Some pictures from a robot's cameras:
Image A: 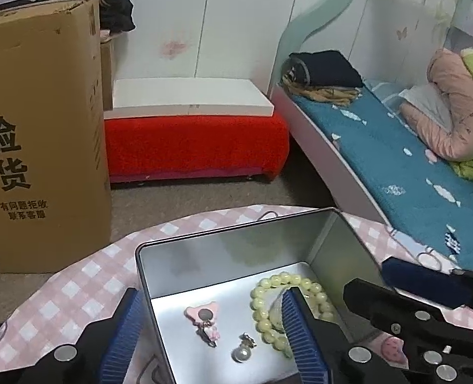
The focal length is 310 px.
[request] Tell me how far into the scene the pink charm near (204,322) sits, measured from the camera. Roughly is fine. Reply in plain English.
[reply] The depth is 0.20 m.
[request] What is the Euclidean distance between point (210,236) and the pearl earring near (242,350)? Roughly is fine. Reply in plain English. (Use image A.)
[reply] I'd say 0.08 m.
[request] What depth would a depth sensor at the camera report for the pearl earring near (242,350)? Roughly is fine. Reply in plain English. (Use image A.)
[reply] Around 0.19 m.
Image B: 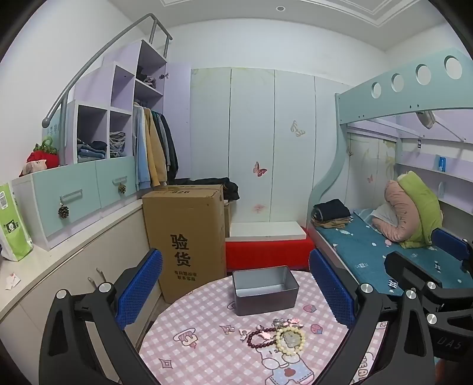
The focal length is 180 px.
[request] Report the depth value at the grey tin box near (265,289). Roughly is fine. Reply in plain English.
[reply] The grey tin box near (265,289) sits about 0.45 m away.
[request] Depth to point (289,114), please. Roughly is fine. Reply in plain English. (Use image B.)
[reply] It's about 1.50 m away.
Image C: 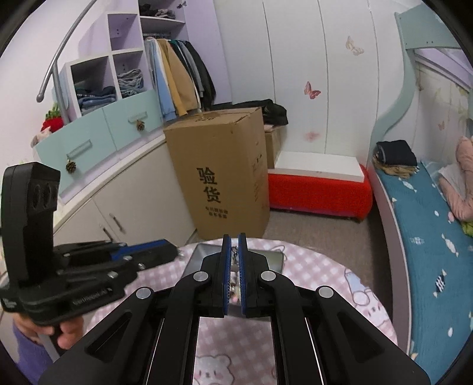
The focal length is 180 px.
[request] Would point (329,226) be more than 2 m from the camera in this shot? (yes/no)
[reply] no
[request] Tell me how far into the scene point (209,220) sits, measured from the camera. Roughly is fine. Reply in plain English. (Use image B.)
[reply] About 0.97 m from the camera.
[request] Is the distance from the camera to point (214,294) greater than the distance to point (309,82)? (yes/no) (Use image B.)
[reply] no
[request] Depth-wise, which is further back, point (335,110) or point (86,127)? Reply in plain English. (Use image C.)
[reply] Point (335,110) is deeper.
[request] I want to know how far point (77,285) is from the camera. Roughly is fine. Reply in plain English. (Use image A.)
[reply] Estimated at 0.21 m.
